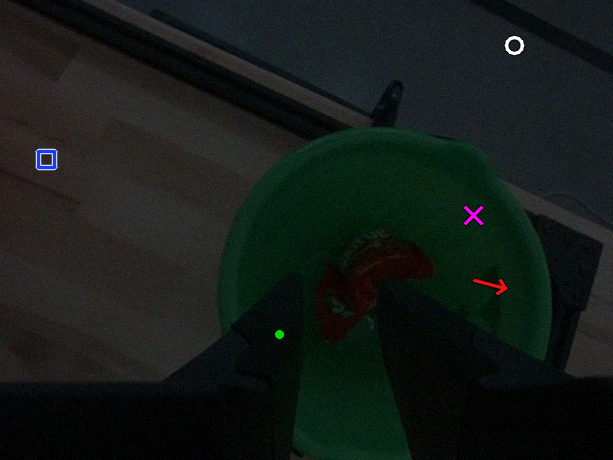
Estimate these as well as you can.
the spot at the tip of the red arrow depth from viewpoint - 23 cm
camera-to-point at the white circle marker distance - 139 cm
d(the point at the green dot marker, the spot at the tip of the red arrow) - 20 cm
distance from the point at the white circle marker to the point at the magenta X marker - 144 cm
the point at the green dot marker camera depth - 7 cm
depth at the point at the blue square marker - 33 cm
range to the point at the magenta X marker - 24 cm
